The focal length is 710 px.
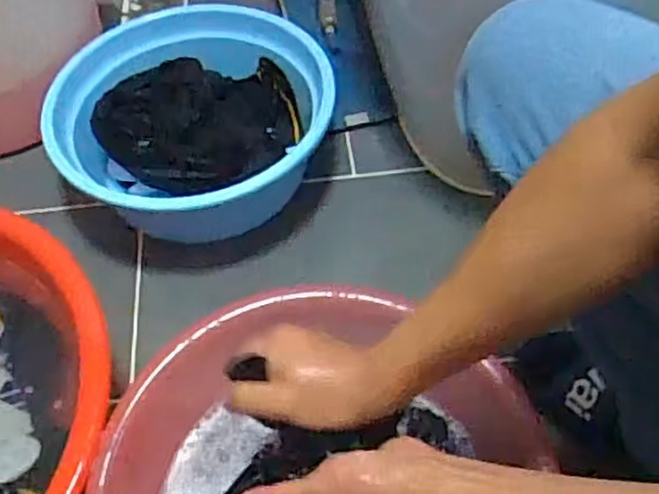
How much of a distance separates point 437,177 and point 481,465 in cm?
60.4

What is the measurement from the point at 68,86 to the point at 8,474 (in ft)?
1.79

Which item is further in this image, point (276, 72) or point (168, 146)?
point (276, 72)

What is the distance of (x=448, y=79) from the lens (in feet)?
3.31

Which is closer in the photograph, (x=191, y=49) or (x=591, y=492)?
(x=591, y=492)

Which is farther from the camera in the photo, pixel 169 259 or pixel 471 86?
pixel 169 259

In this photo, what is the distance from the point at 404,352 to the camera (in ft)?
1.56

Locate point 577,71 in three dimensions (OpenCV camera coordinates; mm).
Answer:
(185, -131, 536)

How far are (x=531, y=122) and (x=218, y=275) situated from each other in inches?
19.92

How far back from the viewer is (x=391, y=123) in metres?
1.07

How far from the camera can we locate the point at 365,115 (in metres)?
1.07

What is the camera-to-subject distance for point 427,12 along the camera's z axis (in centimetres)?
90.4

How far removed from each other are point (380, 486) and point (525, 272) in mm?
167

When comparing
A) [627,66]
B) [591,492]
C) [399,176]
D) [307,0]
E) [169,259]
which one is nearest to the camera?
[591,492]

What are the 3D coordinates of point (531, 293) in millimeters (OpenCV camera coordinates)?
(123, 28, 436)

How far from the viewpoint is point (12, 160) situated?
1.09 m

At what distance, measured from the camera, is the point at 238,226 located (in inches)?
37.43

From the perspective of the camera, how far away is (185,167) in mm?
947

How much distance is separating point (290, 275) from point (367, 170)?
21.6cm

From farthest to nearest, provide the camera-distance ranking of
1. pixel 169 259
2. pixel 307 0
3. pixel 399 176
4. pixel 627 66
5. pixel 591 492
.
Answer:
pixel 307 0
pixel 399 176
pixel 169 259
pixel 627 66
pixel 591 492

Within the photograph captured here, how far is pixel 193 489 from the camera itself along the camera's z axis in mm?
686

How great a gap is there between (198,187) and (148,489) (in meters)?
0.40

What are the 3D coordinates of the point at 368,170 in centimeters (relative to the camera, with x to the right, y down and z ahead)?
(5.8, -11.3, 105.2)
